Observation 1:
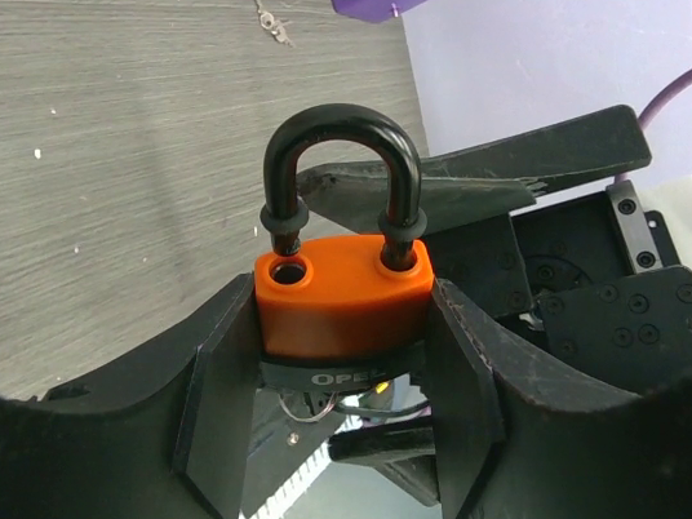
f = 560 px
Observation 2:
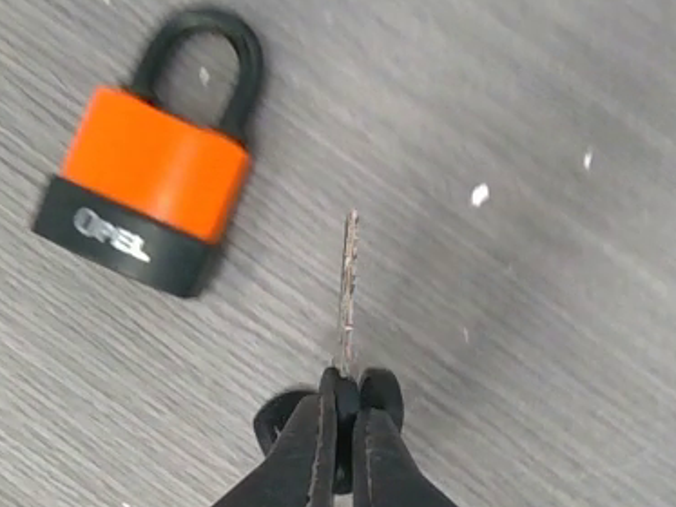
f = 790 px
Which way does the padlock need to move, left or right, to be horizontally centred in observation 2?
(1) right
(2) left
1
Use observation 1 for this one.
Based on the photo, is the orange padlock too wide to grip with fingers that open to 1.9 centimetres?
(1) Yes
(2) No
1
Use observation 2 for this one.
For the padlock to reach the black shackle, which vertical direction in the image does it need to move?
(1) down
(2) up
2
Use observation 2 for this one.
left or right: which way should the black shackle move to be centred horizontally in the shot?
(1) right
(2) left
1
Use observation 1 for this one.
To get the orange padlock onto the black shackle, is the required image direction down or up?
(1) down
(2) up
2
